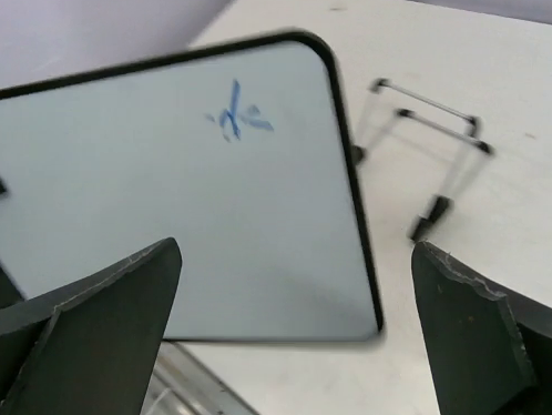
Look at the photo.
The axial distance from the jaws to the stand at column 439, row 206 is 25.0 centimeters.
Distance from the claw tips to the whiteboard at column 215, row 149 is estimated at 11.2 centimeters.
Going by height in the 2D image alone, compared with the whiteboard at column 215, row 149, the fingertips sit lower.
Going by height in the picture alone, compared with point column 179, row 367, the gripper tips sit higher.
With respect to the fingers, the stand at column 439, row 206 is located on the right.
